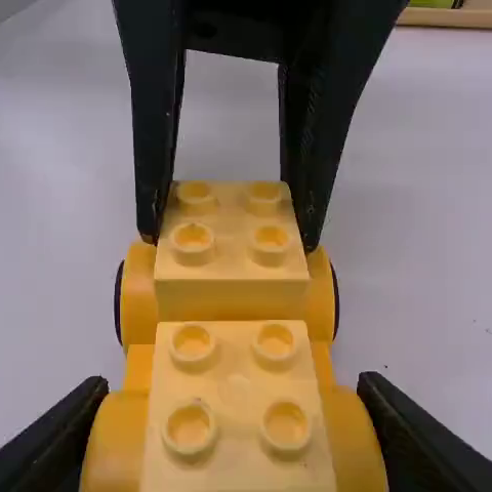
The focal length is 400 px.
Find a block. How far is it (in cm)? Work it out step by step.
Position in the image: (237, 420)
Opposite edges: (150, 406), (321, 406)
Apparent span = 321 - 150 = 171 px
Real span: about 3.1 cm
Depth = focal length * real span / apparent span = 400 * 3.1 / 171 = 7.3 cm
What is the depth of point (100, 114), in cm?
23.8
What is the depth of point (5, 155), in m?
0.21
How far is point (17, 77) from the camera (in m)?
0.28
